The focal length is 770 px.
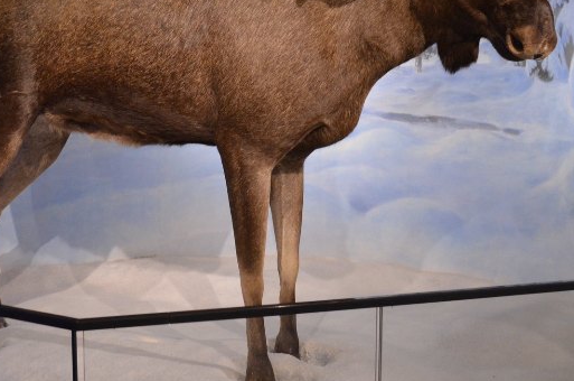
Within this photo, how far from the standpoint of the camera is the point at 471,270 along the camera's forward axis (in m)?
5.64

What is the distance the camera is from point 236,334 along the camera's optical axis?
2767 mm

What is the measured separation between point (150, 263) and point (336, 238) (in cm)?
144

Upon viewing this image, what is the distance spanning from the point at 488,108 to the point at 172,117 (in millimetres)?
2755

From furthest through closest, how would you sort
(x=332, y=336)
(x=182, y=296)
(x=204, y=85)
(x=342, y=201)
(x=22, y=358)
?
(x=342, y=201)
(x=182, y=296)
(x=204, y=85)
(x=332, y=336)
(x=22, y=358)

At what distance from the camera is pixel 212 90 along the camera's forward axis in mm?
3371

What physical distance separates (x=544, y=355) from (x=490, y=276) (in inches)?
122

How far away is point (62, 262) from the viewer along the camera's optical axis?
582 centimetres

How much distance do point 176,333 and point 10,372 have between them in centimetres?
55

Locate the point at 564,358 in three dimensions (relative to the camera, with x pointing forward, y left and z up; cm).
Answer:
(255, -87, -52)

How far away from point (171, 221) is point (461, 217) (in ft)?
7.19

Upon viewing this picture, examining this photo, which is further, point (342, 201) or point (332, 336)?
point (342, 201)

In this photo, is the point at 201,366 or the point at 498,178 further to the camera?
the point at 498,178

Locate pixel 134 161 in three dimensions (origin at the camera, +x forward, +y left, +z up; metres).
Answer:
(5.99, 1.19, 0.22)

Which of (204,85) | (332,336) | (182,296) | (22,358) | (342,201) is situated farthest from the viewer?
(342,201)

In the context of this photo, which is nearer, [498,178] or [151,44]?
[151,44]

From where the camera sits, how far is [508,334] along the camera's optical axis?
2.54 metres

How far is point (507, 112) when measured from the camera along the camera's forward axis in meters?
5.39

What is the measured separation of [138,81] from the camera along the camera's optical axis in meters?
3.47

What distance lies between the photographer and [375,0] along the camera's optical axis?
3.27m

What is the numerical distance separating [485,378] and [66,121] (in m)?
2.38

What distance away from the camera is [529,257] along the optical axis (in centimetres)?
539

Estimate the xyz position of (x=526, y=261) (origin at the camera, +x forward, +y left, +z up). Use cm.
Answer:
(540, -161, -47)
